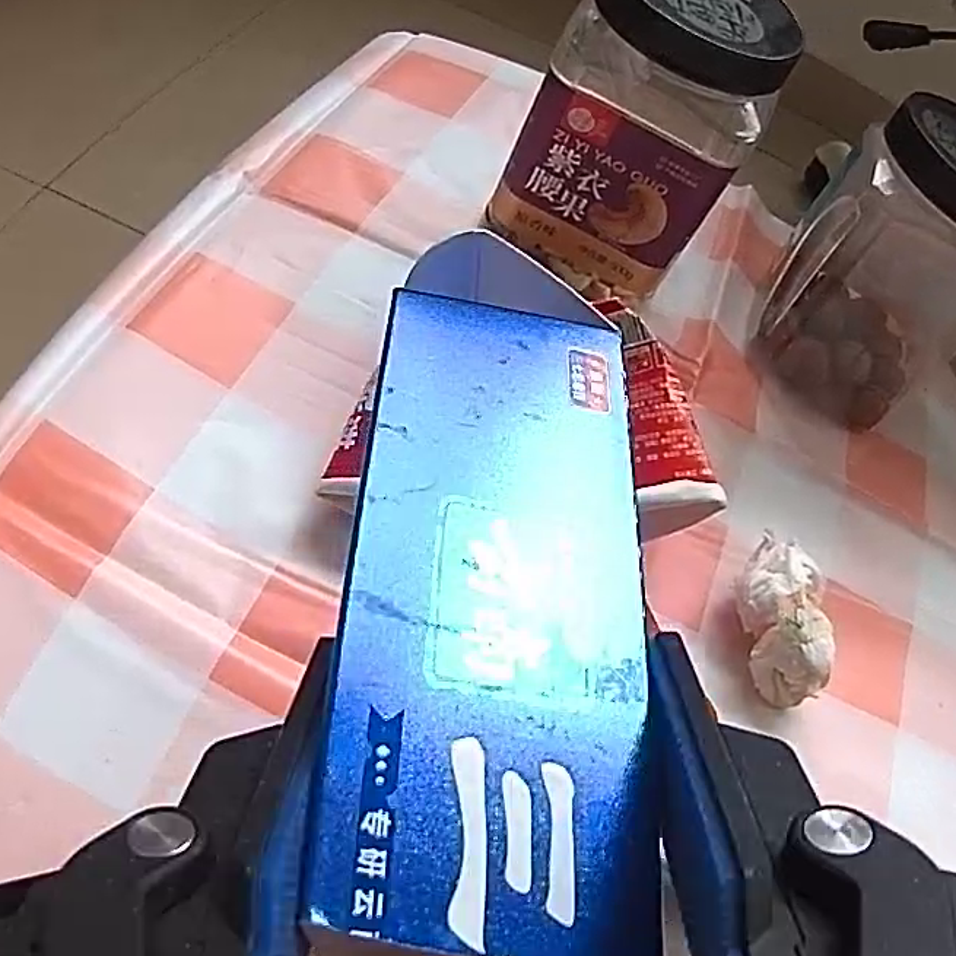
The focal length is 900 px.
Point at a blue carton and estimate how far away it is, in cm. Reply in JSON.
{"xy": [482, 825], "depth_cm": 9.2}
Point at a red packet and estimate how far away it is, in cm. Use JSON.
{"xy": [676, 488], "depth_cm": 32.6}
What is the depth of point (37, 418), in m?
0.328
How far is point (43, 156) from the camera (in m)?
0.756
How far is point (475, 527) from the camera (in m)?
0.118
